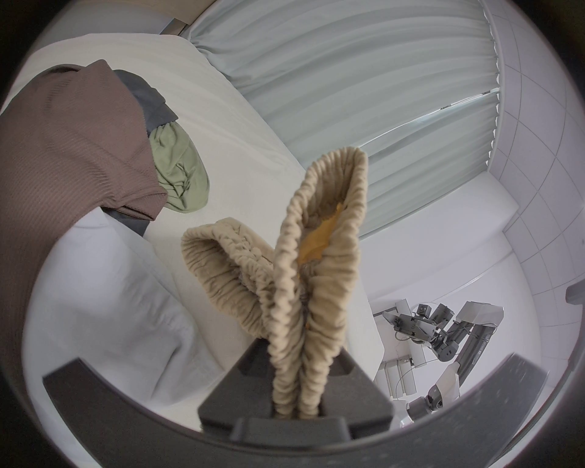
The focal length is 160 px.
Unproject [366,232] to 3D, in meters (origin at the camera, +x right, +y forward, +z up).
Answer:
(1.049, 2.125, 0.025)

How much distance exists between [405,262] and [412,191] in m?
1.017

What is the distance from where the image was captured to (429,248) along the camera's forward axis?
71.49 inches

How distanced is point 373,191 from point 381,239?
34.66 inches

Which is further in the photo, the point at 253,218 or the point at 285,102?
the point at 285,102

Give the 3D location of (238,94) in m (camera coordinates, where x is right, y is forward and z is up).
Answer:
(-0.300, 0.669, 0.772)

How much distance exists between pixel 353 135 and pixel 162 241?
1.355 meters

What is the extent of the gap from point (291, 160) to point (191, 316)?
3.311ft

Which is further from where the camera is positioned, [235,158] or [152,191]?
[235,158]

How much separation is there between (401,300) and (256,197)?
252.6cm

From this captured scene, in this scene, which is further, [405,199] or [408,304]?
[408,304]

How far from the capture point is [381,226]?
203.6cm

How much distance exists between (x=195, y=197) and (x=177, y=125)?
0.130 meters

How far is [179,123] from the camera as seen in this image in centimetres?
22.2

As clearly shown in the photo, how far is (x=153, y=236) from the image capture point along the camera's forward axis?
0.462ft

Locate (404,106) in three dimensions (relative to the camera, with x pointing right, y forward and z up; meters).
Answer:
(0.859, 0.837, 0.986)

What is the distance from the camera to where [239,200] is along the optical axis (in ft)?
1.001

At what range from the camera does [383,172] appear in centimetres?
134.8

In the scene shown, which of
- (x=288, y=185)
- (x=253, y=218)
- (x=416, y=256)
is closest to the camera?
(x=253, y=218)

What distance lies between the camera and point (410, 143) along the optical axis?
1.088 m

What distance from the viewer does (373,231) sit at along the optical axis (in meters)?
2.139

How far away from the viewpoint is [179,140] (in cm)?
17.2

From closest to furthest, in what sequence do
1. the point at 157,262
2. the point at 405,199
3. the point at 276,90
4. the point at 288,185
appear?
the point at 157,262, the point at 288,185, the point at 276,90, the point at 405,199
